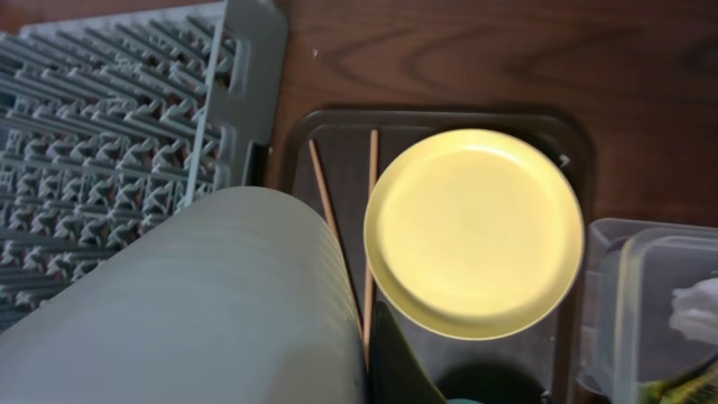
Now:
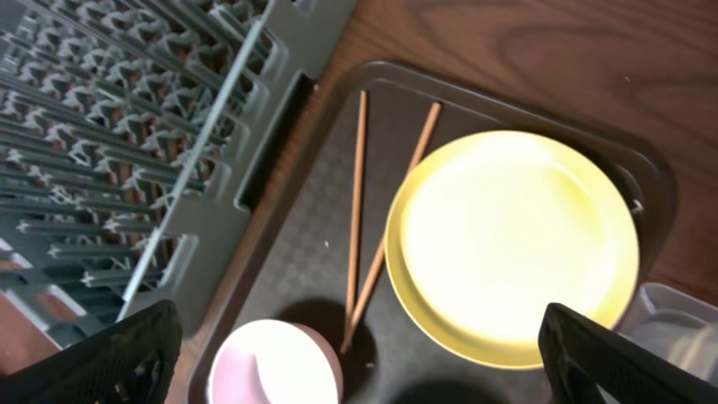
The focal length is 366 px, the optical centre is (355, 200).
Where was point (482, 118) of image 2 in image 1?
[416, 130]
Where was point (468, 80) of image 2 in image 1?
[393, 103]
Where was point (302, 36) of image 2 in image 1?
[243, 113]
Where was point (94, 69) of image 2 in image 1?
[75, 197]
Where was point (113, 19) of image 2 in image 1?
[80, 149]
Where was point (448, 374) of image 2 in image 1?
[463, 359]
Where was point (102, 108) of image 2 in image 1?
[91, 228]
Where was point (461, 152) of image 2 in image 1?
[407, 164]
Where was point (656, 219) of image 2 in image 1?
[582, 165]
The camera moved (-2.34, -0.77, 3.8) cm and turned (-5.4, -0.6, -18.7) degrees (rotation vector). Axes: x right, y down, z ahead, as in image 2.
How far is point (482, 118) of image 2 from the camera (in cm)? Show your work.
Same point in image 1: (416, 130)
Lens distortion: small
Corrected for the turn = (416, 130) rotated by (5.4, 0.6, 18.7) degrees = (446, 119)
Parallax in x = 446 - 482 = -36 px
Pixels from centre = 446 - 355 = 91 px
Depth = (focal length · move right - pixels from centre · move ahead) / parallax = (366 · (-2.34) - 91 · 3.8) / (-36) = (-856.44 - 345.8) / (-36) = -1202.24 / (-36) = 33.4 cm
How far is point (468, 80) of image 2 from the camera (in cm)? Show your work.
Same point in image 1: (393, 103)
Lens distortion: small
Corrected for the turn = (393, 103) rotated by (5.4, 0.6, 18.7) degrees = (434, 84)
Parallax in x = 434 - 468 = -34 px
Pixels from centre = 434 - 355 = 79 px
Depth = (focal length · move right - pixels from centre · move ahead) / parallax = (366 · (-2.34) - 79 · 3.8) / (-34) = (-856.44 - 300.2) / (-34) = -1156.64 / (-34) = 34.0 cm
